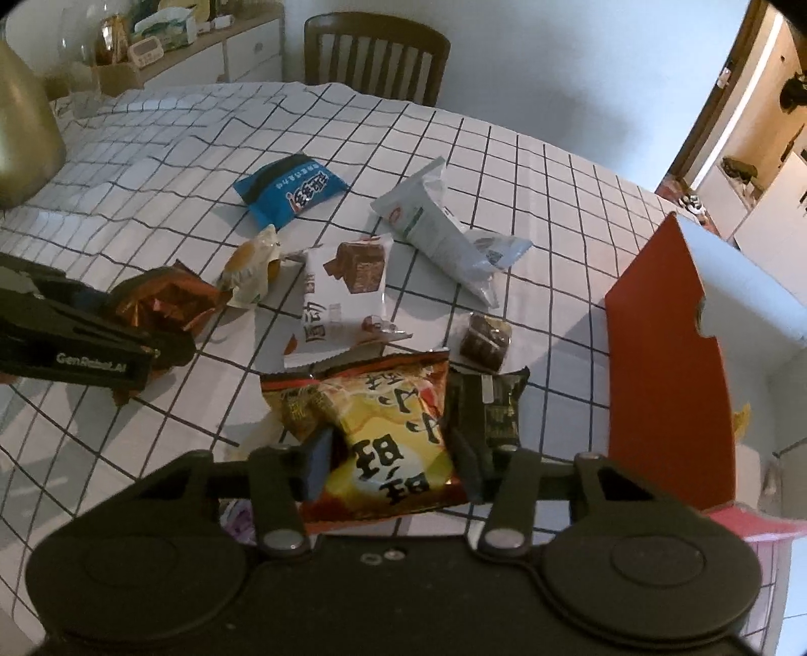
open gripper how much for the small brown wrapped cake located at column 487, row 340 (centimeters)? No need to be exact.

Roughly 3 cm.

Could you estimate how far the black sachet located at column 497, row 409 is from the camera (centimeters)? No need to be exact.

Roughly 21 cm.

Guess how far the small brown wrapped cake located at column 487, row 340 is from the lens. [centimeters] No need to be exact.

Roughly 23 cm.

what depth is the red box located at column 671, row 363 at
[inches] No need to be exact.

Roughly 7 in.

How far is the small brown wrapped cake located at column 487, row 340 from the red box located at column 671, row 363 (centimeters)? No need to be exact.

Roughly 12 cm.

